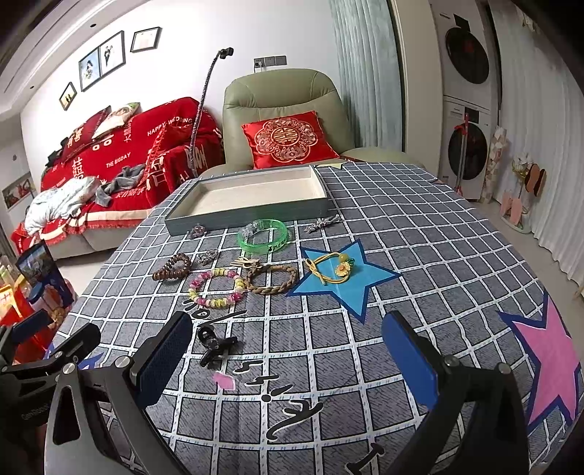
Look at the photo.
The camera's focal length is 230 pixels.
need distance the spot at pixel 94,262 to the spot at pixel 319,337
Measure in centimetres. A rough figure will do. 197 cm
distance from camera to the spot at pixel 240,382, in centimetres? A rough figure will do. 16 cm
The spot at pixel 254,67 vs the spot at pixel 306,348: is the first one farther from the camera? Yes
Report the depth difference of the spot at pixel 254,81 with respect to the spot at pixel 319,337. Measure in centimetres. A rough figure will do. 89 cm
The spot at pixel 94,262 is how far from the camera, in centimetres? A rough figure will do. 134 cm
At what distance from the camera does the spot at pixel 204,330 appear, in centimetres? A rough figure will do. 19 cm
